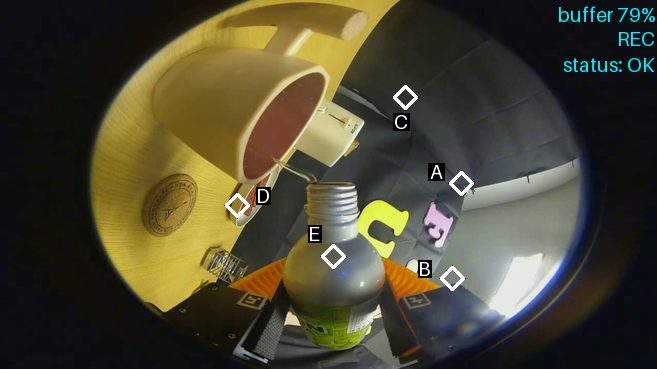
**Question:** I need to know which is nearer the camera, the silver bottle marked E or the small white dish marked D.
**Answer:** the silver bottle

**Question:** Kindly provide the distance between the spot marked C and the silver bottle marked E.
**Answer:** 89.9 centimetres

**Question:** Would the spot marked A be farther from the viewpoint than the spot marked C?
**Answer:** yes

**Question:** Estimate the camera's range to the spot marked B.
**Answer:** 117.6 centimetres

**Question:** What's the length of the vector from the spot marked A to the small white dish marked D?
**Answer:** 140.8 centimetres

